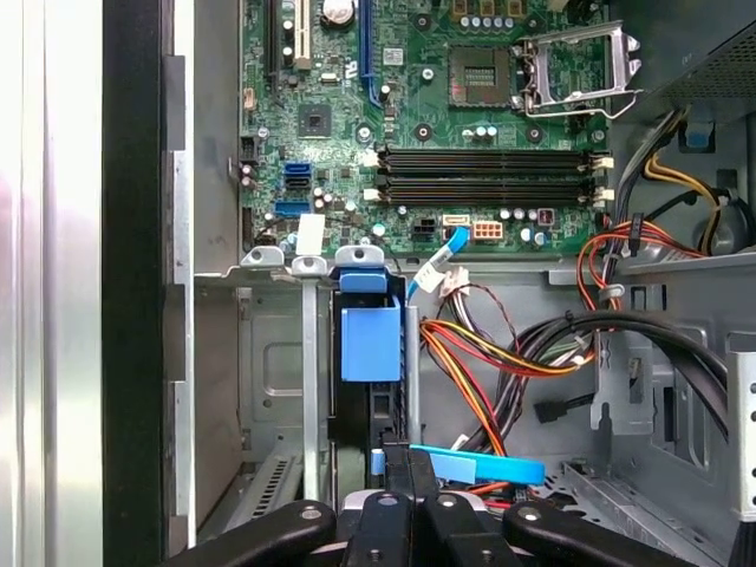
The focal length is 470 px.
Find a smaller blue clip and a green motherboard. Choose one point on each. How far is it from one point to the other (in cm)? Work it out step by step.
Smaller blue clip: at (453, 466), depth: about 16.0 cm
Green motherboard: at (379, 112), depth: about 31.0 cm
Difference in the image plane: about 18.0 cm
Depth difference = 31.0 - 16.0 = 15.0 cm
Total distance = sqrt(difference in the image plane^2 + depth difference^2) = sqrt(18.0^2 + 15.0^2) = 23.4 cm
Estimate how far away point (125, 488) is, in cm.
14.7
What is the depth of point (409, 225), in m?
0.308
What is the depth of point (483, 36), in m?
0.313
